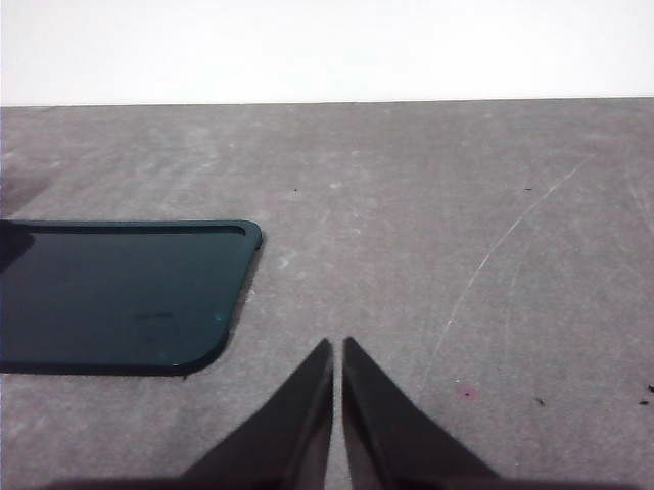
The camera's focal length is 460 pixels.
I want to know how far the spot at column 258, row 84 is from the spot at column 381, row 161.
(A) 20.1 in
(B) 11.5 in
B
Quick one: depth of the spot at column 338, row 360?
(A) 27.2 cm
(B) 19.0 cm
A
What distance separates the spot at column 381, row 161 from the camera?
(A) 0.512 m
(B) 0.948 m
A
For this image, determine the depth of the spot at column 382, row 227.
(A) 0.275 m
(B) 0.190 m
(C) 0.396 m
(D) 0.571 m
C
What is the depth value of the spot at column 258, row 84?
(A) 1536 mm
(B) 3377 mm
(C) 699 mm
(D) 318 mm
C
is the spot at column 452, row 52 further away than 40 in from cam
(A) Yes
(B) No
B
